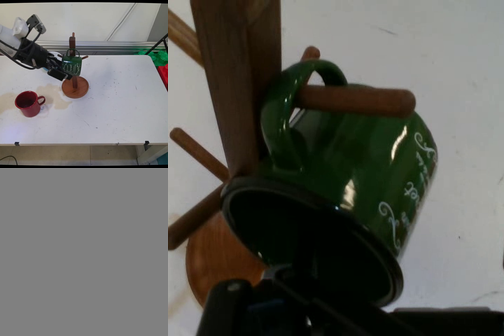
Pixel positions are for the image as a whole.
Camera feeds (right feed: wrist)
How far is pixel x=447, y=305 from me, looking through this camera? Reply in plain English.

410 mm, roughly.

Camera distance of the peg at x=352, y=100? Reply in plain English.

Somewhere near 149 mm.

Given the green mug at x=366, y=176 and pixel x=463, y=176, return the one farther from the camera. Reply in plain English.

The farther one is pixel x=463, y=176.

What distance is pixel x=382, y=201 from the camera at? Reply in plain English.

It's roughly 171 mm from the lens.

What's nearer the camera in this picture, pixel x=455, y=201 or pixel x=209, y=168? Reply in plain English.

Pixel x=209, y=168 is closer.

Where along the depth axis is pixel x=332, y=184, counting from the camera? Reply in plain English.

Maybe 166 mm.

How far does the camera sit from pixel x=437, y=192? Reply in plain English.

463 mm or so.

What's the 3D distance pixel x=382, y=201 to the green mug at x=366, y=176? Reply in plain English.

Roughly 12 mm in a straight line.

